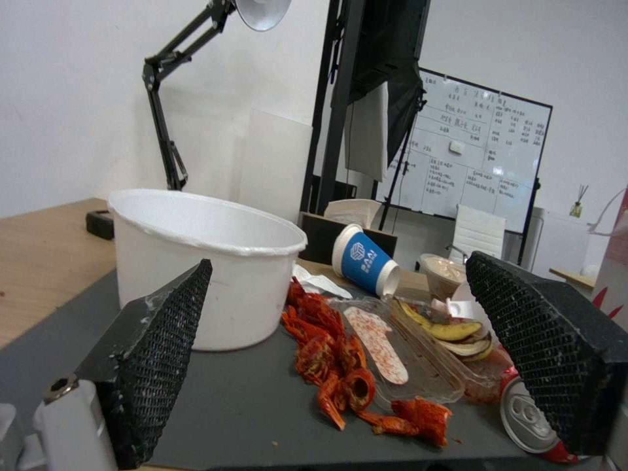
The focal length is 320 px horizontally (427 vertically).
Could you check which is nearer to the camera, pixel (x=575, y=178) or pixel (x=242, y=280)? Pixel (x=242, y=280).
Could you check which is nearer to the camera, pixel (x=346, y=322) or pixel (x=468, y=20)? Pixel (x=346, y=322).
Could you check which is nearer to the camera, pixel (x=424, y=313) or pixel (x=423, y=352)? Pixel (x=423, y=352).
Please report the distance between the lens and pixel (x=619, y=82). 2.68 meters.
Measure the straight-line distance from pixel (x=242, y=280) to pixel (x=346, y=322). 0.17 meters.
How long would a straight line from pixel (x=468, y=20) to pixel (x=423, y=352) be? 2.82 meters.
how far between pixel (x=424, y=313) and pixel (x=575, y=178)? 3.21 meters.
